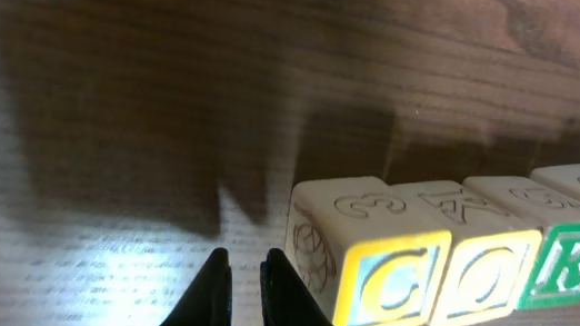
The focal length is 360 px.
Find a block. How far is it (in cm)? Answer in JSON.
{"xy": [497, 241], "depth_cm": 9.2}
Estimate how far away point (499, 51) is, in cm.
10.9
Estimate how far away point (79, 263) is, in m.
0.095
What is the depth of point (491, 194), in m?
0.113
